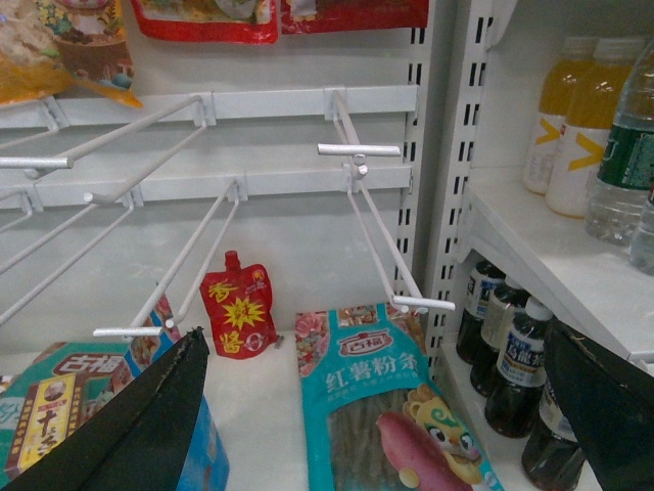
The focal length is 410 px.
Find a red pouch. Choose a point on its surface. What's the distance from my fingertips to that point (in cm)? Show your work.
Where the fingertips would meet: pixel (372, 349), depth ≈ 10.0 cm
Red pouch: pixel (237, 296), depth ≈ 57.9 cm
Ahead = object depth - fingertip depth = 57.9 - 10.0 = 47.9 cm
Right of the fingertips ≈ -14.8 cm
Down from the fingertips ≈ 3.4 cm
Total distance = √(ahead² + right² + down²) = √(47.9² + (-14.8)² + 3.4²) = 50.2 cm
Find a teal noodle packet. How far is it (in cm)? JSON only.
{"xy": [384, 432], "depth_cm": 45.1}
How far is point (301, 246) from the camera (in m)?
0.610
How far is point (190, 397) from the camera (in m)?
0.089
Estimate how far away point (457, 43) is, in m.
0.507
